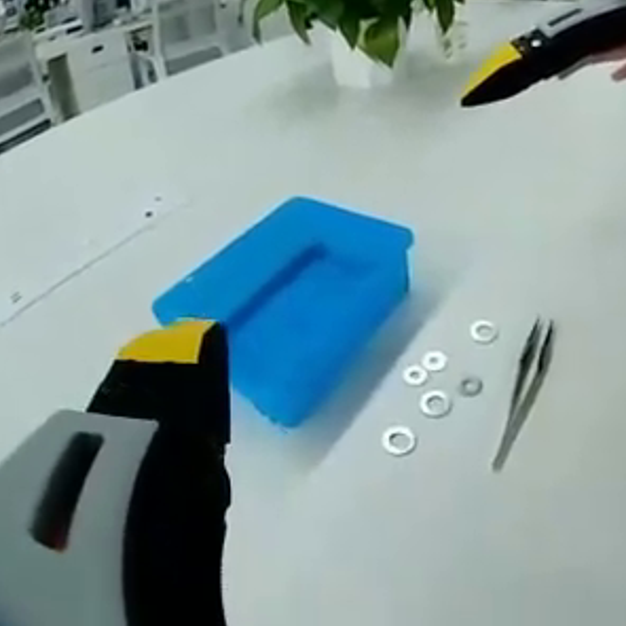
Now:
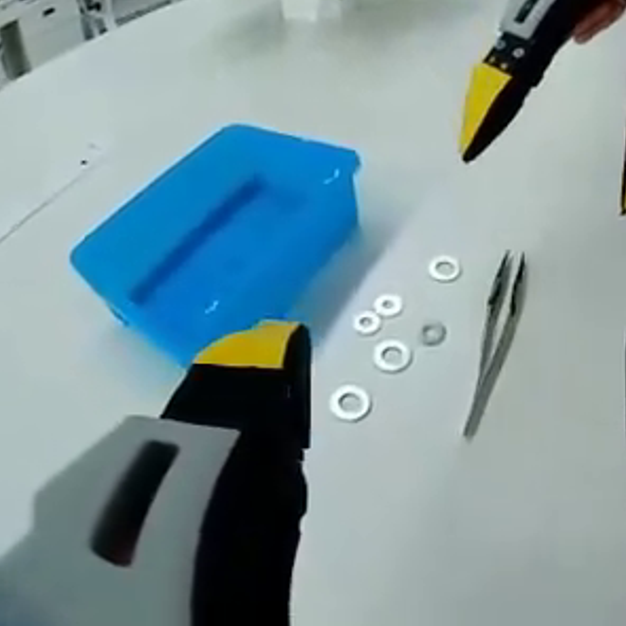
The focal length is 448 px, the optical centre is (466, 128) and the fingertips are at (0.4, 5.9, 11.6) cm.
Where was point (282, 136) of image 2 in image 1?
[342, 211]
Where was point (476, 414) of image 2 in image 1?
[504, 452]
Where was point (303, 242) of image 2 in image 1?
[361, 307]
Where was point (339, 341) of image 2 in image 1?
[390, 390]
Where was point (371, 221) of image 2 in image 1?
[420, 288]
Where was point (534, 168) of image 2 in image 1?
[568, 241]
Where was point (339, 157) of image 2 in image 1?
[395, 233]
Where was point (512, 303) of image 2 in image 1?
[540, 362]
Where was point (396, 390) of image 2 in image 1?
[438, 431]
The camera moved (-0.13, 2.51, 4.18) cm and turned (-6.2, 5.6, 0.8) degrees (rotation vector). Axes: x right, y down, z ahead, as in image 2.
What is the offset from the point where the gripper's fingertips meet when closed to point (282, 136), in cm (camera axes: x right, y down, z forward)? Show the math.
In image 1: (342, 211)
Lens distortion: too large to triangulate
Depth: about 29.4 cm
Right of the camera: about -12.8 cm
Down from the camera: about 0.6 cm
From the fingertips = (right, down, depth) - fingertips = (-12.8, 0.6, 29.4) - (0.4, 5.9, 11.6) = (-13.2, -5.3, 17.8) cm
Between the fingers? no
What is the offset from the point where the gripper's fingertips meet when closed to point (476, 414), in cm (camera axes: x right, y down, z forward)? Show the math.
In image 1: (504, 452)
Lens distortion: too large to triangulate
Depth: about 17.9 cm
Right of the camera: about 0.5 cm
Down from the camera: about 13.5 cm
From the fingertips = (right, down, depth) - fingertips = (0.5, 13.5, 17.9) - (0.4, 5.9, 11.6) = (0.1, 7.6, 6.3) cm
Between the fingers? no
